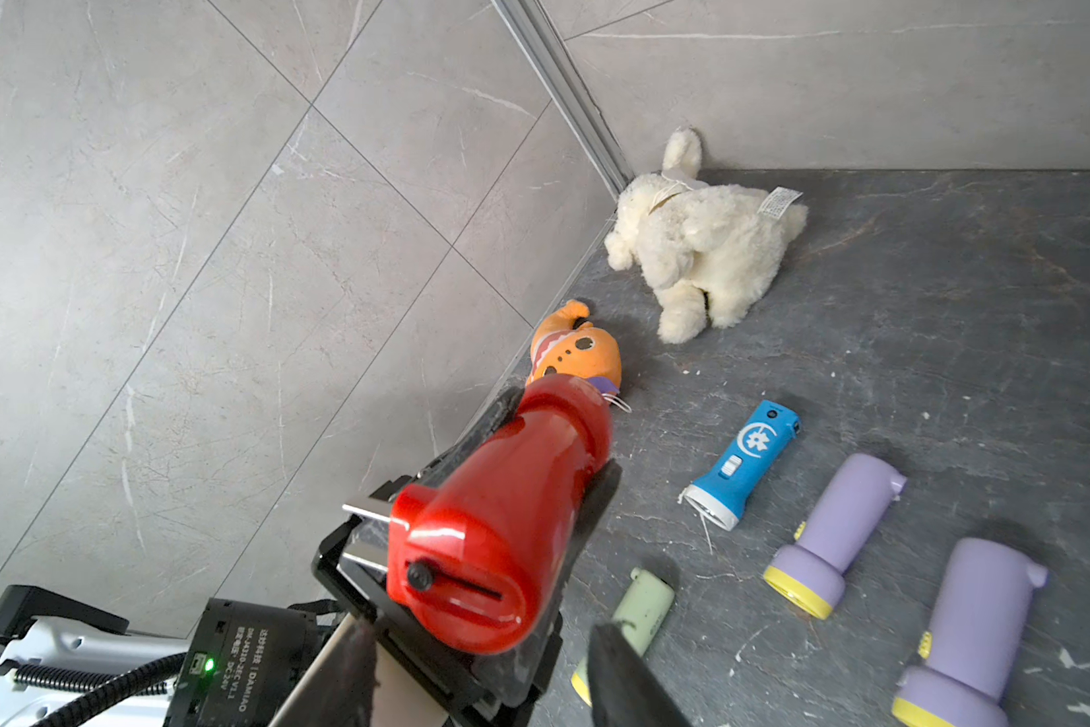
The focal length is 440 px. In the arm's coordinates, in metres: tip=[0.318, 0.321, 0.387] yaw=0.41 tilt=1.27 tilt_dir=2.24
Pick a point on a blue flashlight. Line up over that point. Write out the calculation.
Blue flashlight: at (718, 493)
Spot straight below the gripper: (489, 641)
Offset right in the image ≈ 0.001 m
Offset up in the image ≈ 0.168 m
Image right, in the arm's axes = (cos(yaw), sin(yaw)) = (cos(0.41), sin(0.41)) = (0.917, 0.399)
Image up, in the arm's axes = (-sin(yaw), cos(yaw)) = (-0.399, 0.917)
Move = offset right × image right + offset up × image up = 0.001 × (0.917, 0.399) + 0.168 × (-0.399, 0.917) = (-0.066, 0.154) m
Target = tip + move = (0.318, 0.321) + (-0.066, 0.154) = (0.252, 0.475) m
Length of the move = √((-0.066)² + 0.154²) = 0.168 m
Lined up to begin with (within 0.02 m)? 0.168 ≥ 0.02, so no
